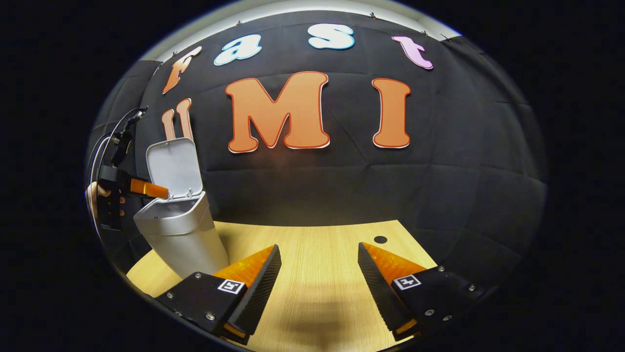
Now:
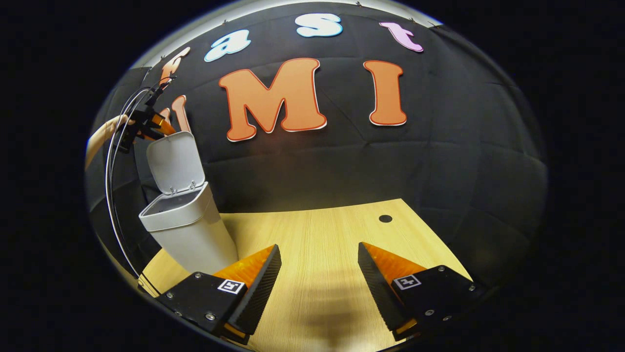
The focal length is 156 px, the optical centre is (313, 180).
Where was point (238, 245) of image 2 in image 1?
[230, 255]
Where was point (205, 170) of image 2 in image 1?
[203, 179]
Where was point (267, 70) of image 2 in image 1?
[275, 81]
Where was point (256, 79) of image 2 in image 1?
[262, 90]
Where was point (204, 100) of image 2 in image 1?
[209, 106]
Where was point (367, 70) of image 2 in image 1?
[375, 88]
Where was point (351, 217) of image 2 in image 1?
[346, 236]
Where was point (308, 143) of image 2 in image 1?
[309, 161]
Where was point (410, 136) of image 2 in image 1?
[412, 158]
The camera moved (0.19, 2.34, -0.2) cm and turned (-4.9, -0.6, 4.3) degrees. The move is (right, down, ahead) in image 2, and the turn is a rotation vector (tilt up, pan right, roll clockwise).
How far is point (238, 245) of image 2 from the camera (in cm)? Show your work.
Match in image 1: (230, 255)
Lens distortion: too large to triangulate
Depth ≈ 48.1 cm
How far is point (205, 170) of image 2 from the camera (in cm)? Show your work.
Match in image 1: (203, 179)
Lens distortion: too large to triangulate
Depth ≈ 52.4 cm
